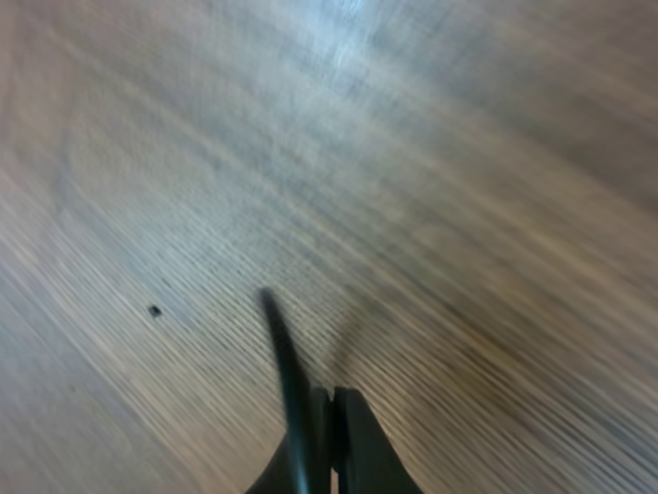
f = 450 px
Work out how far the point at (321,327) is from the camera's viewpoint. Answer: 122 millimeters
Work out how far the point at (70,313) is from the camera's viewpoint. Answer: 180 millimeters
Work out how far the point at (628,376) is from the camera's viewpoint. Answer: 89 millimeters
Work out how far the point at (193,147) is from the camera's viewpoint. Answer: 133 millimeters
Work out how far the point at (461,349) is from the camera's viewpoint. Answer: 104 millimeters
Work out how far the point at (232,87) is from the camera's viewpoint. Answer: 122 millimeters
